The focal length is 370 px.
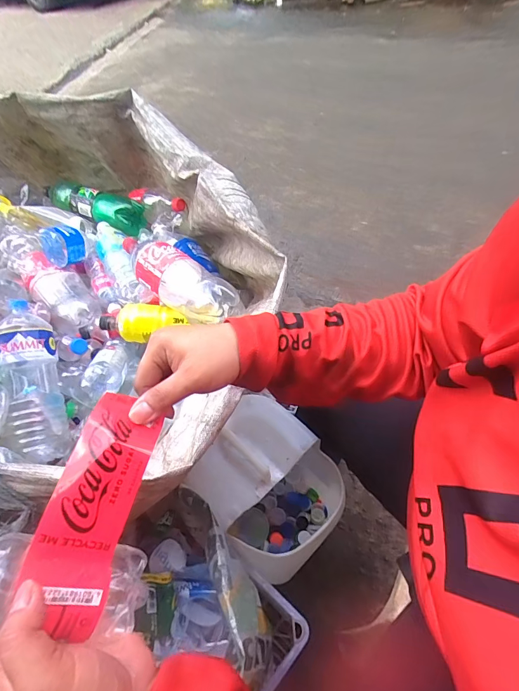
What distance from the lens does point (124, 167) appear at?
0.918 meters

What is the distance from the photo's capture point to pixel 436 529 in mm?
266

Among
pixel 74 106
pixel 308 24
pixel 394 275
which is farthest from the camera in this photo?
pixel 308 24

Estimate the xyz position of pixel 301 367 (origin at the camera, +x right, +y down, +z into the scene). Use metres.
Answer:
(0.036, 0.019, 0.321)

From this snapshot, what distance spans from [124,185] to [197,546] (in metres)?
0.886

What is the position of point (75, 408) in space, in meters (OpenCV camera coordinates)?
(-0.372, 0.128, 0.749)

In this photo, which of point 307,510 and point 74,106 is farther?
point 307,510

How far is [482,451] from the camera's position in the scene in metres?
0.237

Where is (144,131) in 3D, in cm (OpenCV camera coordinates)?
(-23.7, -44.1, 76.3)

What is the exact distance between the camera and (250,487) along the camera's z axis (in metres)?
0.651

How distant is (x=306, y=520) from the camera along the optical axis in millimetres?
900

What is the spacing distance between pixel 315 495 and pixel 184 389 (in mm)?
770

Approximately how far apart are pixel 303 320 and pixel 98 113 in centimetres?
77.2

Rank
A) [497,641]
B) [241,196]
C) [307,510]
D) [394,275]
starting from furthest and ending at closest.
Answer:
[394,275] > [307,510] > [241,196] > [497,641]

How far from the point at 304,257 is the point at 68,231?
101.1cm

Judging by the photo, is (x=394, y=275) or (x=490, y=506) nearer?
(x=490, y=506)

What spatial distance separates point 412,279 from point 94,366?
1235mm

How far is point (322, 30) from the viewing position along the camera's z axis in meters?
2.163

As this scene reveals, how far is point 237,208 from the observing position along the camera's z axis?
0.638 metres

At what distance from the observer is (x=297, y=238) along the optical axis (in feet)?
5.439

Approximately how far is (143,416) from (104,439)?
0.030 metres

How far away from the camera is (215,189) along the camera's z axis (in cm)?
65.7

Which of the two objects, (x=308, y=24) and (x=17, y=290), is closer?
(x=17, y=290)
